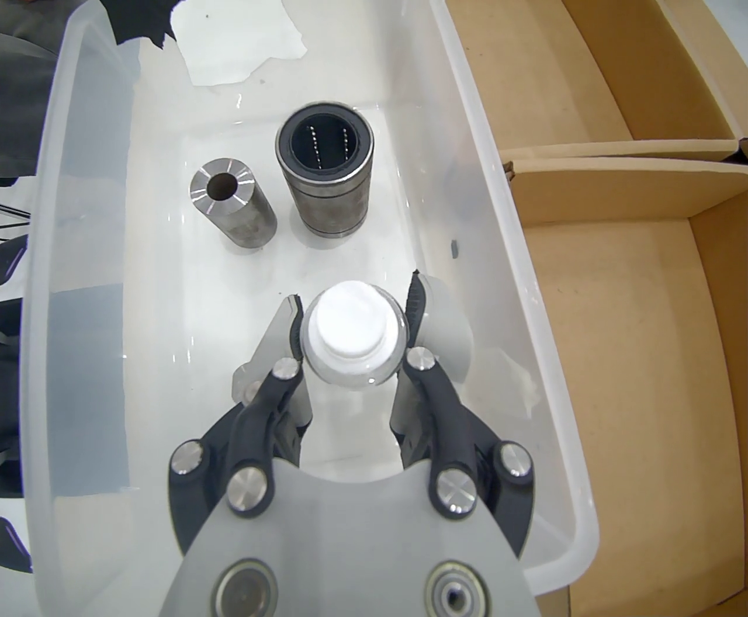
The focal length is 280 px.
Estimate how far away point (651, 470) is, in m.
0.173
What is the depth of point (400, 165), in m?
0.216
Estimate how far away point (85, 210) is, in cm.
12.8
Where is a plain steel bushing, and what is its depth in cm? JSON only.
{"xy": [232, 201], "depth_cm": 15.7}
